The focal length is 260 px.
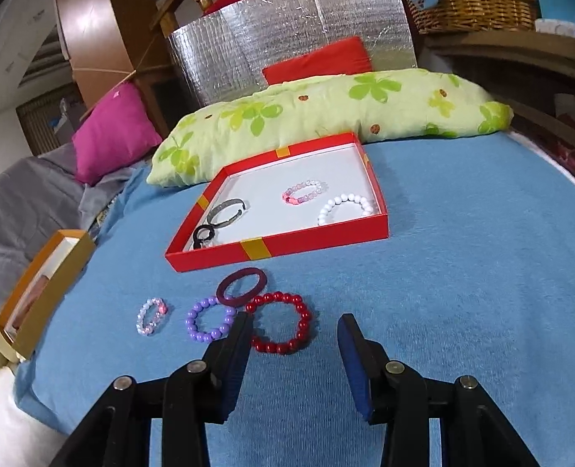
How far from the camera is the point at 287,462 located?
0.386ft

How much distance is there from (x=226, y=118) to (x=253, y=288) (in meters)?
0.409

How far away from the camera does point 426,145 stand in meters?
0.393

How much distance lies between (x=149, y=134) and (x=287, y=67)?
57.8 cm

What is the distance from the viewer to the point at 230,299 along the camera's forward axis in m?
0.238

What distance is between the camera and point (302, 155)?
0.465m

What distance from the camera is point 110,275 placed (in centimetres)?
38.2

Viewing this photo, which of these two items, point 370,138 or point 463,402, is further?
point 370,138

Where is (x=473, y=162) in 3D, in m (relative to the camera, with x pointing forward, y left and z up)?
(0.314, -0.291, 0.118)

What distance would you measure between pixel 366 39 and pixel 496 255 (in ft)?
3.199

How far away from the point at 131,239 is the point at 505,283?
606 mm

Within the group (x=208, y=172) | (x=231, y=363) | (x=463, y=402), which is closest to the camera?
(x=463, y=402)

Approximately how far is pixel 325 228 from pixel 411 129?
1.018ft

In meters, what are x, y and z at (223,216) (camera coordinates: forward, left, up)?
(0.383, 0.097, 0.027)

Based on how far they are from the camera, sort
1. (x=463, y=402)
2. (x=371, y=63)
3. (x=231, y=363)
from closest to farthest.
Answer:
(x=463, y=402) → (x=231, y=363) → (x=371, y=63)

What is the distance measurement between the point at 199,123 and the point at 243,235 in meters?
0.389

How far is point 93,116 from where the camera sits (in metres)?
0.748

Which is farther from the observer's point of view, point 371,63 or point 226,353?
point 371,63

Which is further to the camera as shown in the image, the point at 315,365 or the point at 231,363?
the point at 315,365

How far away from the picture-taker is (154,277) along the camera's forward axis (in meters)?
0.327

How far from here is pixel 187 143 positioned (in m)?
0.524

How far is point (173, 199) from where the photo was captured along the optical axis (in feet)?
1.828

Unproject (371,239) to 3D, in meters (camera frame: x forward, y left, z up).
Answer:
(0.247, -0.084, -0.005)
